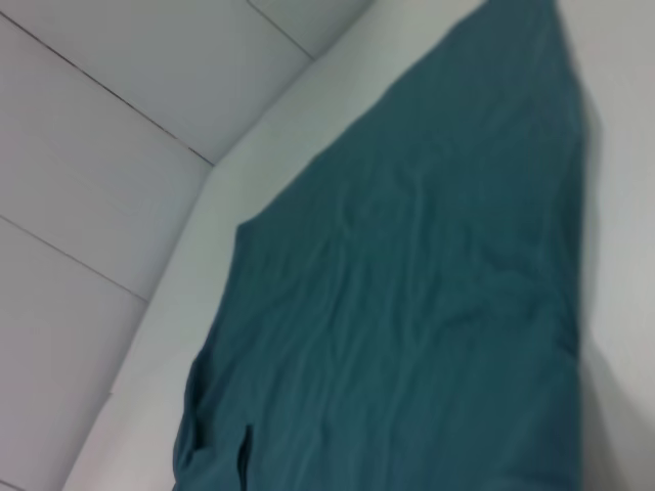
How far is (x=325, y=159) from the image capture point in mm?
803

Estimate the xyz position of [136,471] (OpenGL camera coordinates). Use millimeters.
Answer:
(-229, -260, -730)

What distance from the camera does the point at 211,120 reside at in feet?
4.364

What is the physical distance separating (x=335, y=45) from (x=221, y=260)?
0.456 m

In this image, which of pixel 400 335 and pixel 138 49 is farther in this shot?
pixel 138 49

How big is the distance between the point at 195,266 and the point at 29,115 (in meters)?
0.473

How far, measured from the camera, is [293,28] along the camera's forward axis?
44.46 inches

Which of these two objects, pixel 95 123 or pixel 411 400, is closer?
pixel 411 400

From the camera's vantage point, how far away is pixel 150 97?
132.0cm

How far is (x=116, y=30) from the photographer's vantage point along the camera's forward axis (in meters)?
1.215

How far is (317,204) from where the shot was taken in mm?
737

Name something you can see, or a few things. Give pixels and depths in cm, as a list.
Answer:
- tiled floor (93, 153): 125.5 cm
- shirt (409, 308): 45.5 cm

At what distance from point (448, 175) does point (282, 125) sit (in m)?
0.636

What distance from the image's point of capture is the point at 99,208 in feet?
3.991

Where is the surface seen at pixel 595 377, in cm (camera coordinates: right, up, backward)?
(12.5, -6.2, -30.0)

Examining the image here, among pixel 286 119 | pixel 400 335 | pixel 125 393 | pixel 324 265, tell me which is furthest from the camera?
pixel 286 119

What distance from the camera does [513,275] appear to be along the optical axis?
0.386 m

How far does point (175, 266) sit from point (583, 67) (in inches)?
34.94
